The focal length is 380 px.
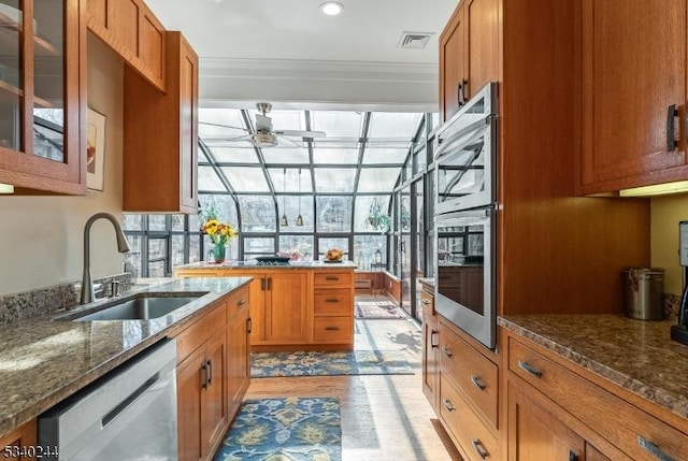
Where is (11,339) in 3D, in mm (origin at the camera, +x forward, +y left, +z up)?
(1164, 1029, -336)

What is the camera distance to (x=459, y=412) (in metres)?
1.99

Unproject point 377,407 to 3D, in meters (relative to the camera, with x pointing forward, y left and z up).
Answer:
(2.73, -0.25, -1.29)

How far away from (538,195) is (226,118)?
5.02 m

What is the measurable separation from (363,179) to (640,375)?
6.77 m

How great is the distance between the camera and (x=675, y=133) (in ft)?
3.67

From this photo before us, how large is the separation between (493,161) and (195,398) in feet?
5.42

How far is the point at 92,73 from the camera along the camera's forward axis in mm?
2059

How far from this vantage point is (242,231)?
25.3ft

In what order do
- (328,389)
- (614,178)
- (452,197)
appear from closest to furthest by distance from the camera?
(614,178) → (452,197) → (328,389)

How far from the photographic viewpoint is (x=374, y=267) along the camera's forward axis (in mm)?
8023

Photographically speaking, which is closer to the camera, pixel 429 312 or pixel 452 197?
pixel 452 197

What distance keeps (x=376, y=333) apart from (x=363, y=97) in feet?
9.29

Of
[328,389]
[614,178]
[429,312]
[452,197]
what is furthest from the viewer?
[328,389]

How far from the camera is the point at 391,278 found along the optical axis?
23.8 ft

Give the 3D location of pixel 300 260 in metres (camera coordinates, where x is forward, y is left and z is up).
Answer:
(5.02, 0.58, -0.40)

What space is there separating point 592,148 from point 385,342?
3.34 metres

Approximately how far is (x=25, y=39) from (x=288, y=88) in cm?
251

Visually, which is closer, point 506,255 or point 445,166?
point 506,255

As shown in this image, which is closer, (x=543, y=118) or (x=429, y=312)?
(x=543, y=118)

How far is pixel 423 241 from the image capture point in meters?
5.14

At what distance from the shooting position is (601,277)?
1587 mm

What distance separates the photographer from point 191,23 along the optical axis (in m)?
2.76
